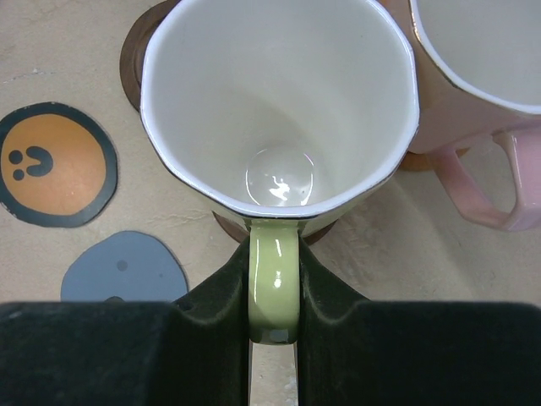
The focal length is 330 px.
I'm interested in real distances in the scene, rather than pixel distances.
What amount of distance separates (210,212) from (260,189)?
0.162ft

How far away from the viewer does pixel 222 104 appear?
0.445 feet

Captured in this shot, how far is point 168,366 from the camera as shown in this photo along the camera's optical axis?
3.6cm

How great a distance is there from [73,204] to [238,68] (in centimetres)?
16.1

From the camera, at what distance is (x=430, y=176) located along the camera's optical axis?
0.705ft

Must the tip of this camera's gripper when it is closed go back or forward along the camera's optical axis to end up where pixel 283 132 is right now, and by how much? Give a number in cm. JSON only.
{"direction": "forward", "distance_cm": 1.9}

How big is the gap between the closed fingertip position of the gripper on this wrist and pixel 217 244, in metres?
0.077

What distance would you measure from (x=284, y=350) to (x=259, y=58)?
17.3cm

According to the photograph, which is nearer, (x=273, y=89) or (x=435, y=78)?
(x=435, y=78)

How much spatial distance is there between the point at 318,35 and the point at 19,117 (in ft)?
0.715

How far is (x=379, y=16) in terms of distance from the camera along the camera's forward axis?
10.1 centimetres

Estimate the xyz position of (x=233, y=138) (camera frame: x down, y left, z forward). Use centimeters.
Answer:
(-3.2, 2.0, 15.5)

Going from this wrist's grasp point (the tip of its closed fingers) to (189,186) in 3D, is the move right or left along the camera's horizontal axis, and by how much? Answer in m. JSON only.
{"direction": "left", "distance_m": 0.023}

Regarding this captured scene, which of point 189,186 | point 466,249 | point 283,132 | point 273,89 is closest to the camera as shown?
point 189,186

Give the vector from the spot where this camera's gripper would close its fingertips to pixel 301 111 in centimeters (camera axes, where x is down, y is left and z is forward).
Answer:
(-6.0, -1.3, 0.3)

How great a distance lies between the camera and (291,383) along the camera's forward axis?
0.212 meters

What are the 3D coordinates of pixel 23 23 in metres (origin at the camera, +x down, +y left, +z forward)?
(-0.127, 0.175, 0.227)

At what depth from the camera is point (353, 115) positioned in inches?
5.18

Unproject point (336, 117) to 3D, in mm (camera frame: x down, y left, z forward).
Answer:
(-39, -26, 143)

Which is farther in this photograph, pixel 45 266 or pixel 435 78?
pixel 45 266

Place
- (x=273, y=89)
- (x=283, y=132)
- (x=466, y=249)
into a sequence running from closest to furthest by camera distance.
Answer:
1. (x=273, y=89)
2. (x=283, y=132)
3. (x=466, y=249)

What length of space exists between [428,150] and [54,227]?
23.6 centimetres

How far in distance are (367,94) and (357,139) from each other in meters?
0.019

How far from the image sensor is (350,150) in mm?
140

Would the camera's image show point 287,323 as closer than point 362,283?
Yes

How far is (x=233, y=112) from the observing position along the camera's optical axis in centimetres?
14.4

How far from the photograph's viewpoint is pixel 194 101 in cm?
12.0
